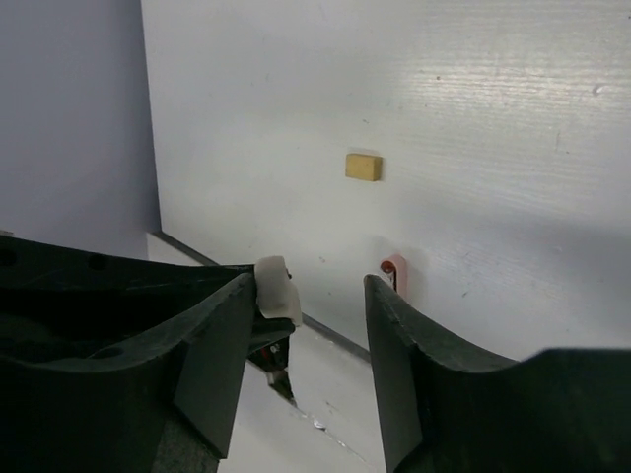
Estimate the camera's range to the surface at (x=224, y=271). -> ~17.2 centimetres
Check which of the surface at (x=139, y=106) and the surface at (x=528, y=202) is farther from the camera. -> the surface at (x=139, y=106)
Estimate how far from the lens the surface at (x=46, y=102) is. -> ~56.9 centimetres
